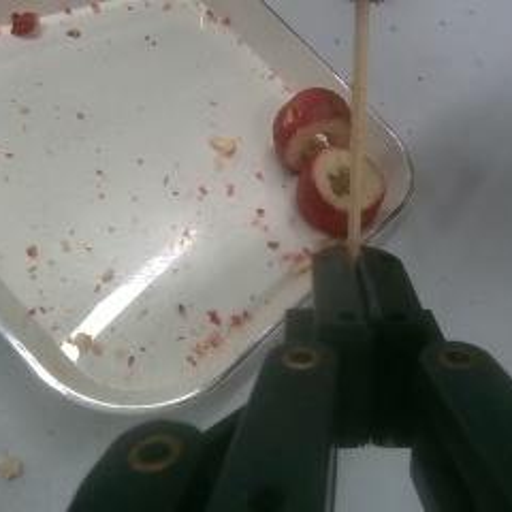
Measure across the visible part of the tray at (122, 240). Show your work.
Actual span ≈ 13.2 cm
Opposite edges: (25, 39), (275, 327)
Span in the image = √((275 − 25)² + (327 − 39)²) = 381 px
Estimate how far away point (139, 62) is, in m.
0.175
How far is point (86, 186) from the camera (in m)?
0.144
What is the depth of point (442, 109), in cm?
24.3
